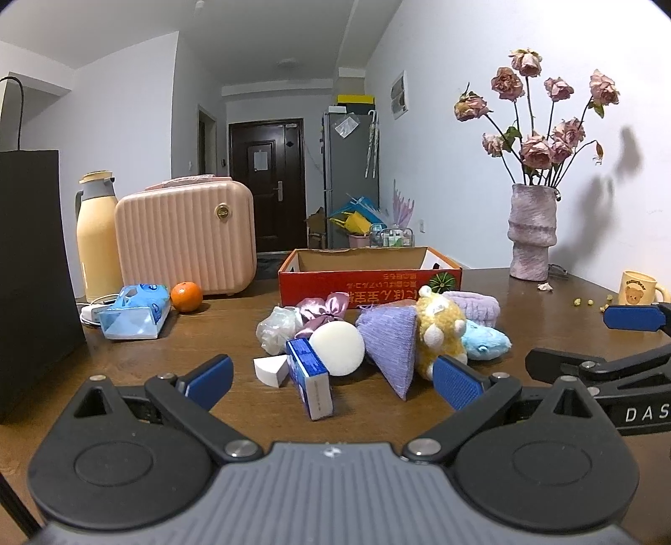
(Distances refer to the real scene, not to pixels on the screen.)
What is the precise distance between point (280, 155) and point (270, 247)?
58.99 inches

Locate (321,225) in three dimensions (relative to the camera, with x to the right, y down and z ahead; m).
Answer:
(-0.181, -0.781, 4.447)

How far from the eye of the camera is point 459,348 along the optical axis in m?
0.313

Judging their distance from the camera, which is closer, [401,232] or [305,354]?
[305,354]

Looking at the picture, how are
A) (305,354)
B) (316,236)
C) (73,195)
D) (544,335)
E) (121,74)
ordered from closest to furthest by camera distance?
(305,354), (544,335), (121,74), (73,195), (316,236)

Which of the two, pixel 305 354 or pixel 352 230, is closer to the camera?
pixel 305 354

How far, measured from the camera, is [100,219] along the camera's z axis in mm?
562

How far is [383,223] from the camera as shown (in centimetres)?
261.6

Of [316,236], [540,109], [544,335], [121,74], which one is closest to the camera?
[544,335]

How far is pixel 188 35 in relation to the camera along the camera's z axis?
2201 mm

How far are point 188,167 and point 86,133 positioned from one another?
1266 mm

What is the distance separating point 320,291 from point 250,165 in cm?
463.8

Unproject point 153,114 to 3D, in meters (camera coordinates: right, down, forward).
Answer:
(-1.680, -1.544, 2.278)

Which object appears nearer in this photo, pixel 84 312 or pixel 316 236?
pixel 84 312

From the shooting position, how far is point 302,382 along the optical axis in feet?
0.903

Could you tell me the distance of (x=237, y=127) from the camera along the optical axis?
4.404 meters

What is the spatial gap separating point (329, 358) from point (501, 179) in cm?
115.8

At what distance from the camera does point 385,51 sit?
237.8 cm

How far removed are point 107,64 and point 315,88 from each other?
3049mm

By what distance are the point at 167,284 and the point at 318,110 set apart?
4.676 metres

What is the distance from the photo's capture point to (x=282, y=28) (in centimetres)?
240.7

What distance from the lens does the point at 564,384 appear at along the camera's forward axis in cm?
7.6

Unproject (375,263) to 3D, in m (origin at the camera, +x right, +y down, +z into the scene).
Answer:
(0.102, -0.040, 0.767)
